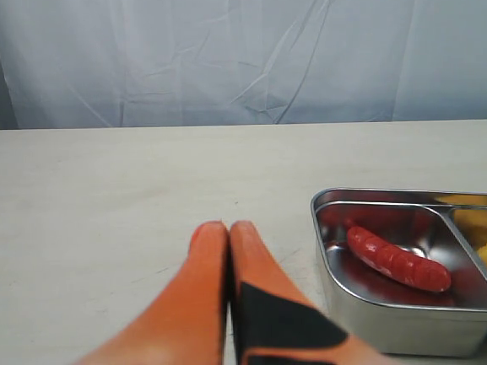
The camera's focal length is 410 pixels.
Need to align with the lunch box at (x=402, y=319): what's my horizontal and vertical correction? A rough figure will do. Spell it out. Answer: Right: twelve centimetres, then down: fifteen centimetres
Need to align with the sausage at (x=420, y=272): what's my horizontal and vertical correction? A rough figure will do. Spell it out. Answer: Right: seventeen centimetres, then down: seventeen centimetres
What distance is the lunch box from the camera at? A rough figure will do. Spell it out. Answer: Thirty centimetres
